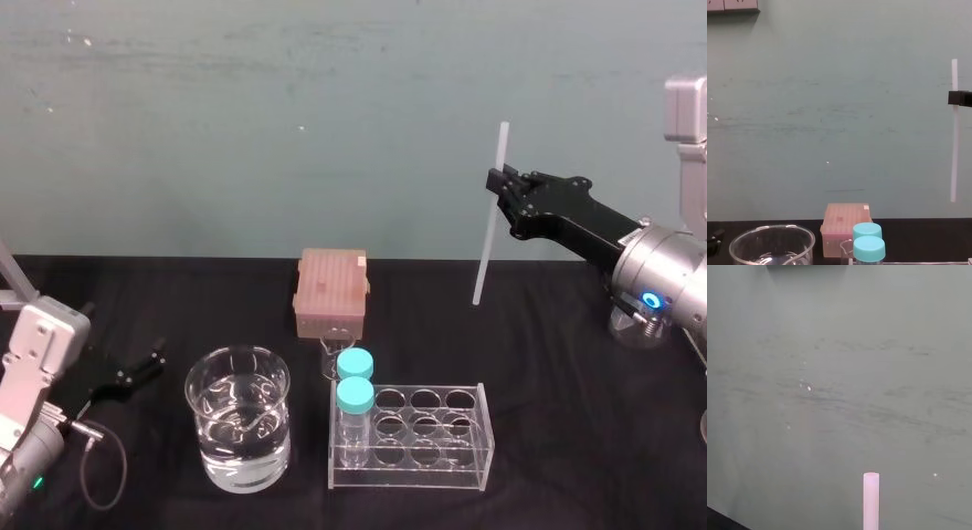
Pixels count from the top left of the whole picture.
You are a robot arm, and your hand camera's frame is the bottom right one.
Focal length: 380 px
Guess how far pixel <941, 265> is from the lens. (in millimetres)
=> 625mm
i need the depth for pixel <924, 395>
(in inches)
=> 27.2in
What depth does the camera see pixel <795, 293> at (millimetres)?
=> 838mm
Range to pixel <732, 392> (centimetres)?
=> 107.7cm
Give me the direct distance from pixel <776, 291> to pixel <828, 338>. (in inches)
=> 7.1in
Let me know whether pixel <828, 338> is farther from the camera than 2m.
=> no
